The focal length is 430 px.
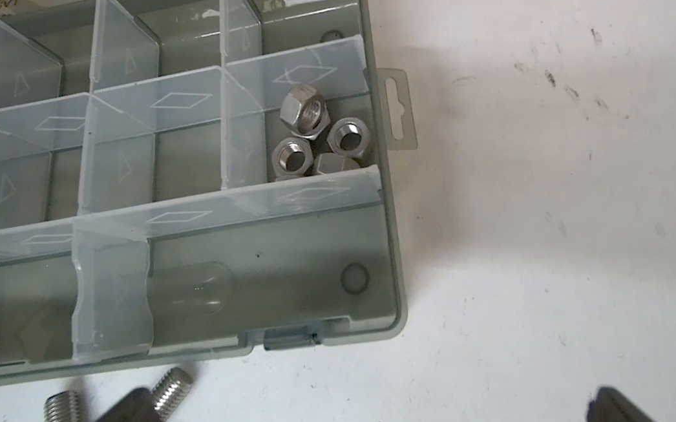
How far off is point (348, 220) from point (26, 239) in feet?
0.551

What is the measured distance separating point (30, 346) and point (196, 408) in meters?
0.111

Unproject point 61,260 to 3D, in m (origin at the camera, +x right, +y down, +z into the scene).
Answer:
(-0.169, 0.027, 0.281)

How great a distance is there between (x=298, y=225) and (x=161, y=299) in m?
0.088

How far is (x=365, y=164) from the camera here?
249 millimetres

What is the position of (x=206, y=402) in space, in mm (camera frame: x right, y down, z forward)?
(-69, 94, 245)

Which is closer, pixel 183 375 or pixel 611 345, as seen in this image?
pixel 611 345

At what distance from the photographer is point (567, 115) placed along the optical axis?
0.236 metres

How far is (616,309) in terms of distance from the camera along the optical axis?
8.33 inches

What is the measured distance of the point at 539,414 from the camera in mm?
210

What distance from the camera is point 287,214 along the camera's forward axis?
0.251 meters

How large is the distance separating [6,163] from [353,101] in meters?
0.208

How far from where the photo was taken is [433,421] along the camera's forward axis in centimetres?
21.9

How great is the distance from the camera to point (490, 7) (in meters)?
0.261

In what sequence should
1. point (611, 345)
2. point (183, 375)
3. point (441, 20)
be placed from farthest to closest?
point (441, 20) → point (183, 375) → point (611, 345)

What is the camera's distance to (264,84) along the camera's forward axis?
23.8cm

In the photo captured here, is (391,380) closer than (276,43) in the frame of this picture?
Yes

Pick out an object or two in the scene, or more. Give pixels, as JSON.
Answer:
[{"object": "organizer case", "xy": [401, 258]}]
